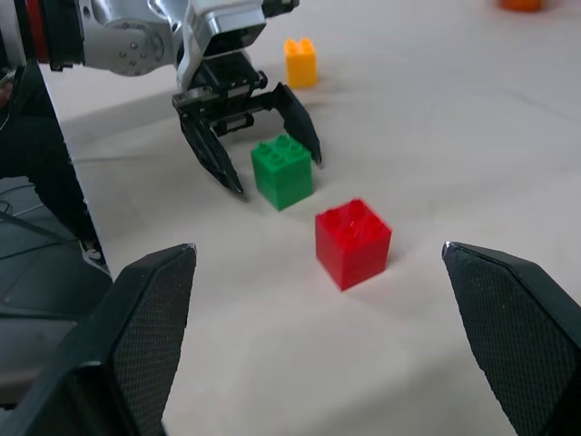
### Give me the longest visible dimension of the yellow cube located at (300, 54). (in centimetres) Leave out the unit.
4.3

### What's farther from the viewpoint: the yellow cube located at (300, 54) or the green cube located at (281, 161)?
yellow cube

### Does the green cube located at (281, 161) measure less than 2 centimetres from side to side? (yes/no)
no

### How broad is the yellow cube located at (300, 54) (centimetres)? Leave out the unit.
3.0

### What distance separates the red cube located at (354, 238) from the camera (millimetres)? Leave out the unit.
183

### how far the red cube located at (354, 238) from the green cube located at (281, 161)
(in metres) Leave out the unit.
0.078

